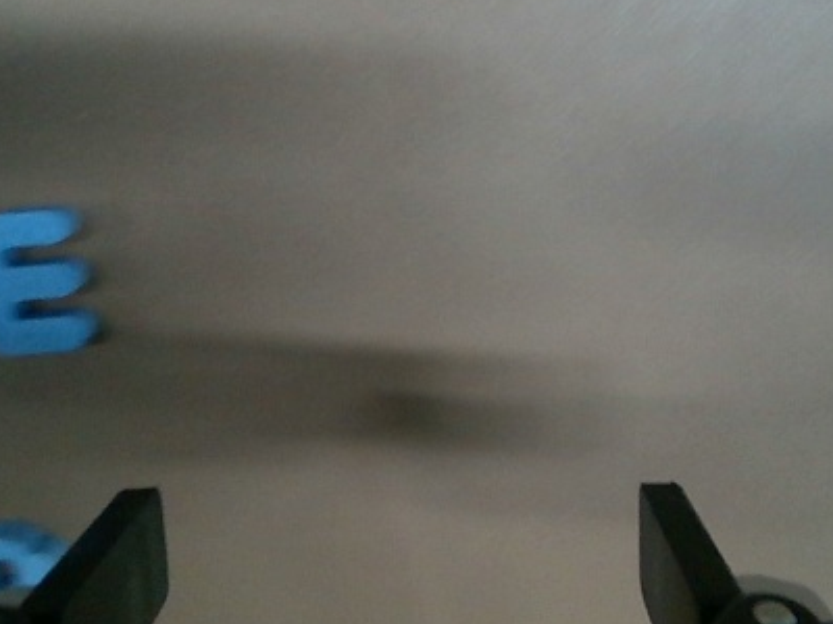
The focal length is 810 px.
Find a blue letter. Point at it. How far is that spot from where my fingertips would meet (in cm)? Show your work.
Where the fingertips would meet: pixel (403, 496), depth ~ 16.4 cm
Blue letter: pixel (19, 329), depth ~ 19.9 cm
Ahead = object depth - fingertip depth = 19.9 - 16.4 = 3.5 cm
Right of the fingertips ~ -9.7 cm
Down from the fingertips ~ -2.8 cm
Straight-line distance = sqrt(ahead**2 + right**2 + down**2) = sqrt(3.5**2 + (-9.7)**2 + (-2.8)**2) = 10.7 cm
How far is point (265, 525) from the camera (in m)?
0.222
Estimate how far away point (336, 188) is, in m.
0.203
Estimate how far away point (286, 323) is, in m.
0.210
